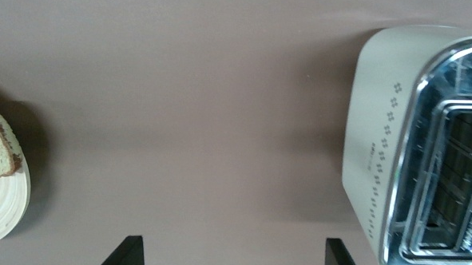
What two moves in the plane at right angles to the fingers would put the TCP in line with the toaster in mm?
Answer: Needs 151 millimeters right and 27 millimeters up to point at the toaster.
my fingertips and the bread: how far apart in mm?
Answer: I estimate 404 millimeters.
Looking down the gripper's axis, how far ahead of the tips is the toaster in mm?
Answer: Roughly 92 millimeters.
